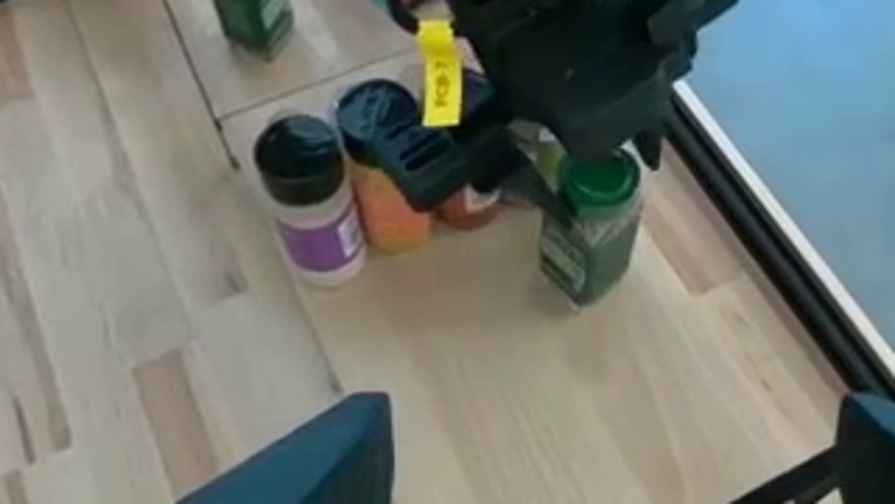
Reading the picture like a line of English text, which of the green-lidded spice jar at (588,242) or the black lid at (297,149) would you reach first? the black lid
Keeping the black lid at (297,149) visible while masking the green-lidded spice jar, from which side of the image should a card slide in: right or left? right
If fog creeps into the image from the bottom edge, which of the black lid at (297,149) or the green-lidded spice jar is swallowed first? the green-lidded spice jar
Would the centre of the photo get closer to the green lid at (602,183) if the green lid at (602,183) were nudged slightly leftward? yes
